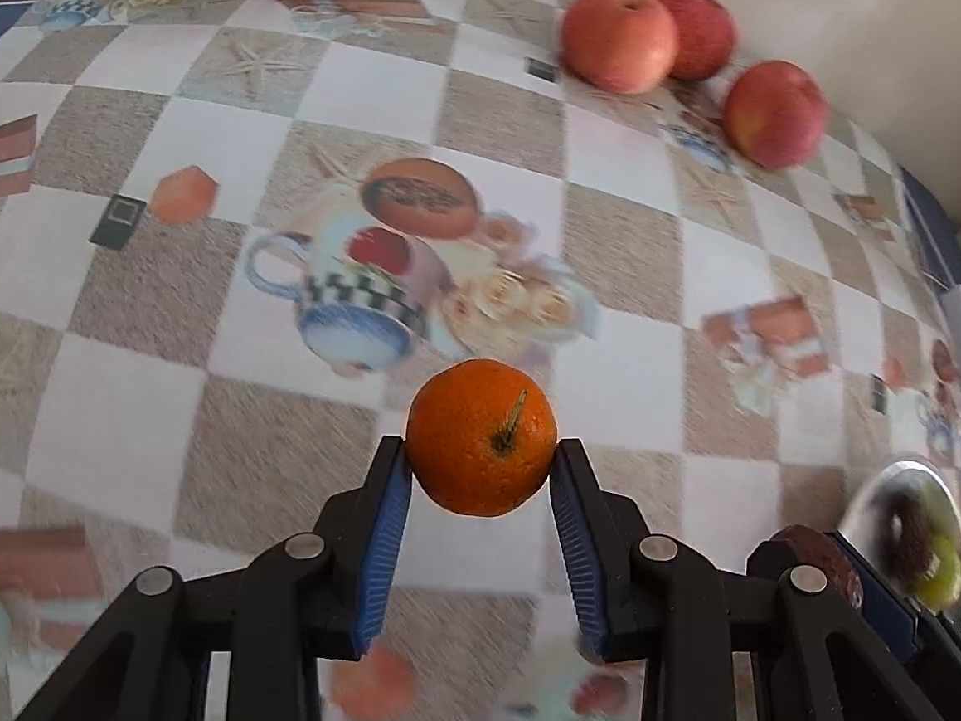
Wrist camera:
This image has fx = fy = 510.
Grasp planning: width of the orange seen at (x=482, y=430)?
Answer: The orange seen at (x=482, y=430) is approximately 35 mm in width.
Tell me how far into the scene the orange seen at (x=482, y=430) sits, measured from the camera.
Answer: In this image, the depth of the orange seen at (x=482, y=430) is roughly 108 mm.
